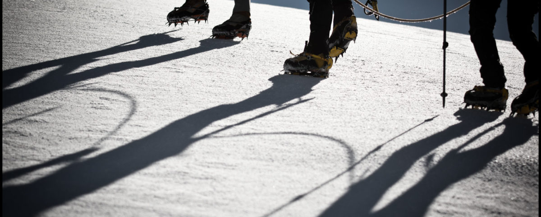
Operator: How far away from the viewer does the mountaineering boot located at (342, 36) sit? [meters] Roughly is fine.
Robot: 3.27 m
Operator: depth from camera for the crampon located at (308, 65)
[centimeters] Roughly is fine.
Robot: 304 cm
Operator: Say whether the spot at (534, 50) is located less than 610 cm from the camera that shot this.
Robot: Yep
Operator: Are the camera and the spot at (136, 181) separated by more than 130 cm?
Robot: Yep
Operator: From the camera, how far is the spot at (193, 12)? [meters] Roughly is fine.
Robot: 4.30 m
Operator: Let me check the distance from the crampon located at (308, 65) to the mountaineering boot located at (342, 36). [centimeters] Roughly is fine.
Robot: 38 cm
